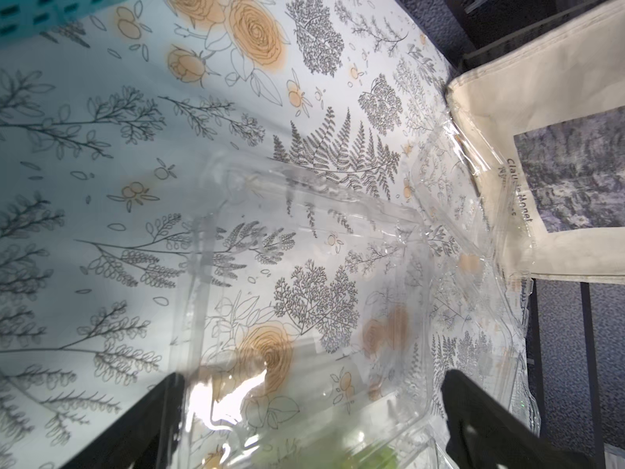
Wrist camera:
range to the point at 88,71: 11.3 centimeters
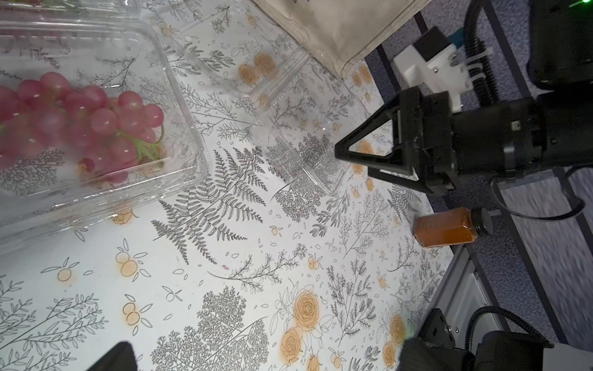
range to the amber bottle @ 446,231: 48.4 centimeters
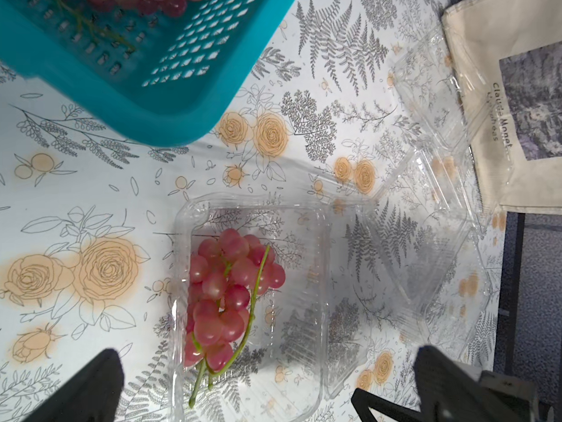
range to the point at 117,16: 19.7 centimeters
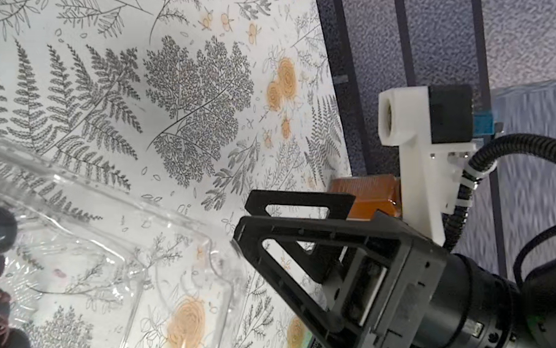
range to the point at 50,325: 21.3 centimeters
